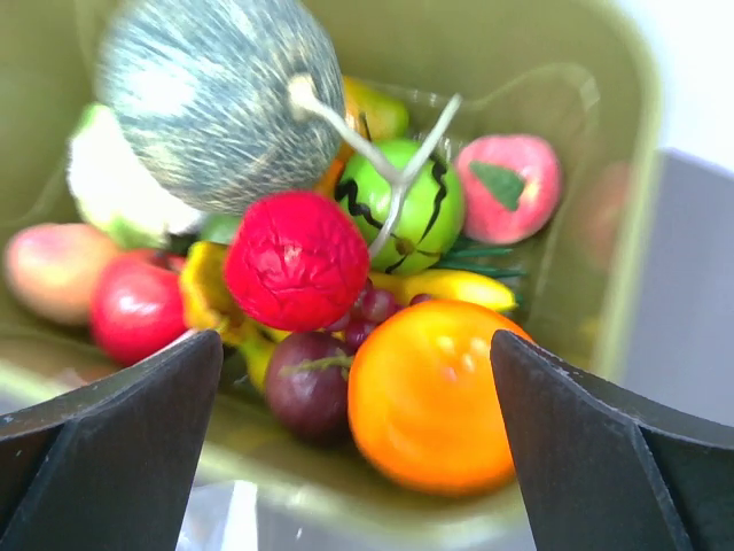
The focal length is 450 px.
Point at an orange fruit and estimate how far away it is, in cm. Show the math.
Location: (427, 424)
Endpoints: (423, 490), (447, 301)
Span in pixels = √((447 − 423)² + (490 − 301)²) = 191 px
Real span ≈ 7.7 cm
Depth = focal length × real span ÷ span in pixels = 450 × 7.7 ÷ 191 = 18.1 cm
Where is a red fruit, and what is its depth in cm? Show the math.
Location: (296, 264)
Endpoints: (272, 326), (325, 198)
Span in pixels = √((325 − 272)² + (326 − 198)²) = 139 px
Real span ≈ 6.3 cm
Depth = focal length × real span ÷ span in pixels = 450 × 6.3 ÷ 139 = 20.4 cm
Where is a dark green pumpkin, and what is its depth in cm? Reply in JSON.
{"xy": [197, 71], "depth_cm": 18.6}
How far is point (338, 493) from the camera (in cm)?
17.0
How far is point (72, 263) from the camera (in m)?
0.284
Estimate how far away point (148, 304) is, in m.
0.254
